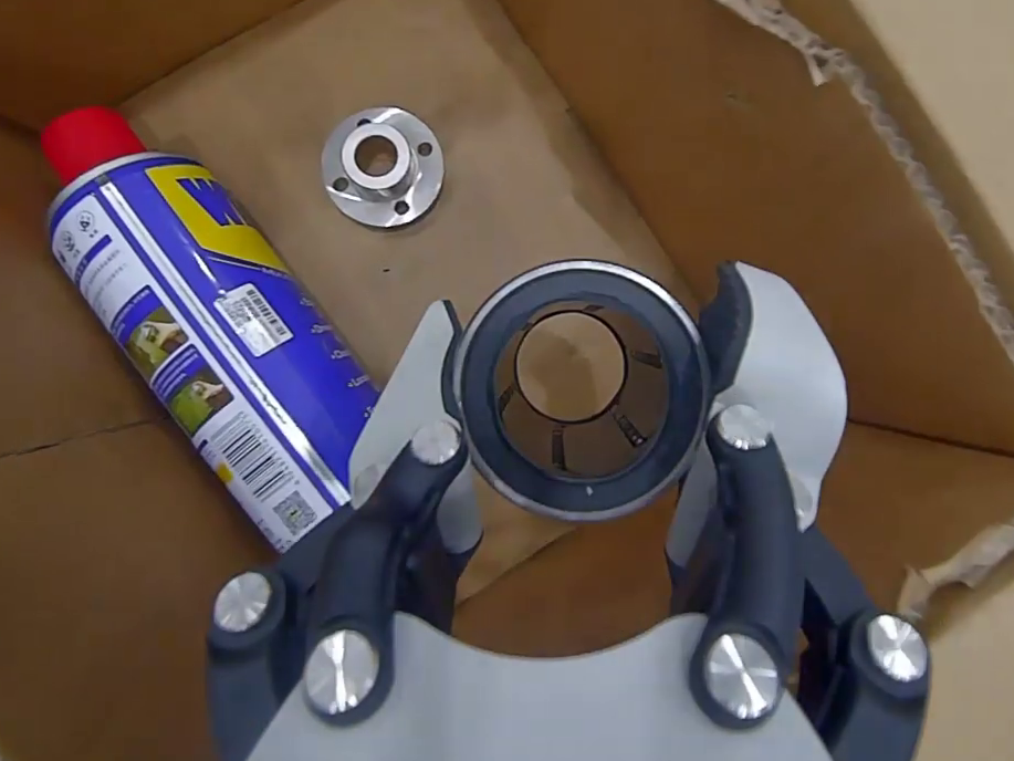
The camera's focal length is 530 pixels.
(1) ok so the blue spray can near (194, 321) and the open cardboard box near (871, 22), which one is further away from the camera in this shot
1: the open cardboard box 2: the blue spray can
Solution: 2
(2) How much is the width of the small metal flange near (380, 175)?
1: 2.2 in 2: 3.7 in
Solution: 1
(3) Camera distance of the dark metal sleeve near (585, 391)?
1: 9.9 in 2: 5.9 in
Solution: 1
